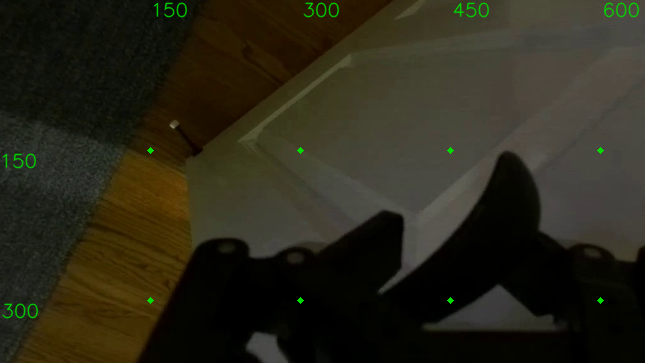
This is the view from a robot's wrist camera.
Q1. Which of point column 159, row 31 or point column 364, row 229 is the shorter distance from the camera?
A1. Point column 364, row 229

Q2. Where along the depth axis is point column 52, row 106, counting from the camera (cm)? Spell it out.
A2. Ninety-one centimetres

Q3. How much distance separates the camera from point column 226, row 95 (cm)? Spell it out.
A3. One hundred one centimetres

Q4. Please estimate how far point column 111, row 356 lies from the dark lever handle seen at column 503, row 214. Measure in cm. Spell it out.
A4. One hundred eleven centimetres

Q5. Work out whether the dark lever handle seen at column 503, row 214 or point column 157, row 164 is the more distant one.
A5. Point column 157, row 164

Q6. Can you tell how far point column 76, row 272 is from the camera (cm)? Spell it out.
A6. Ninety-nine centimetres

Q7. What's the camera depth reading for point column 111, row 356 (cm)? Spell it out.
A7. One hundred four centimetres

